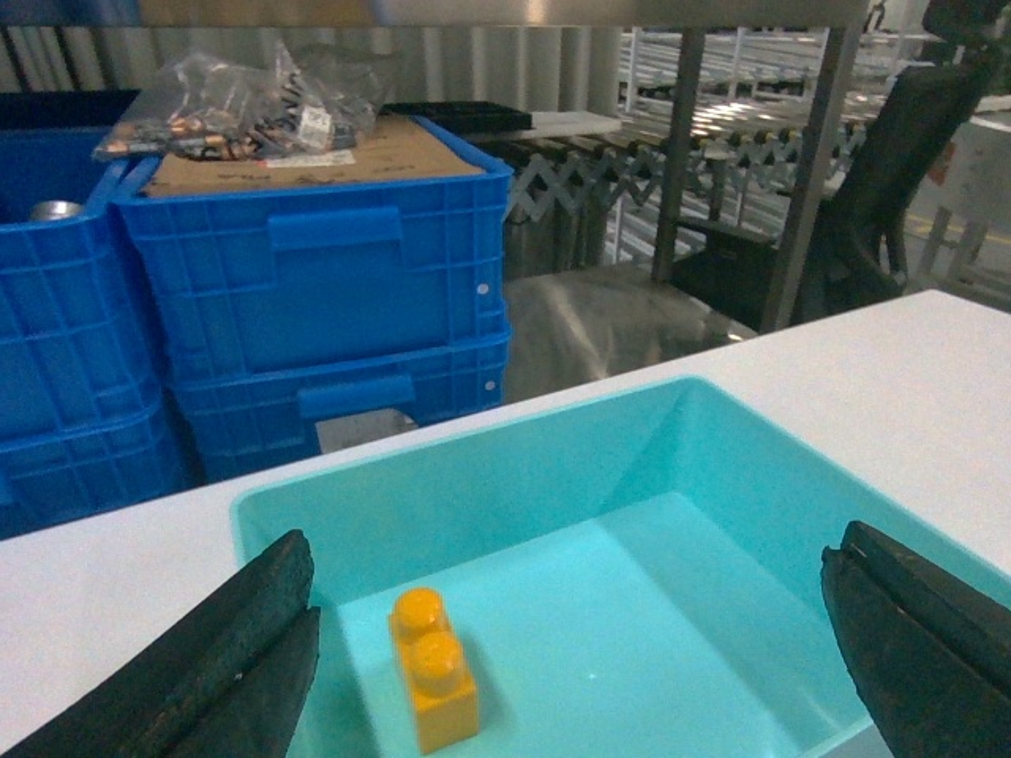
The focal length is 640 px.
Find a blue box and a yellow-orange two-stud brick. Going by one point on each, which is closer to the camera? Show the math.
Blue box: at (522, 458), depth ≈ 41.8 cm
Yellow-orange two-stud brick: at (435, 687), depth ≈ 30.0 cm
Depths: 30.0 < 41.8
Closer to the camera: yellow-orange two-stud brick
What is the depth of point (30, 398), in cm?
46.7
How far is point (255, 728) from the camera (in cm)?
8.2
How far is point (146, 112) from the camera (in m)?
0.644
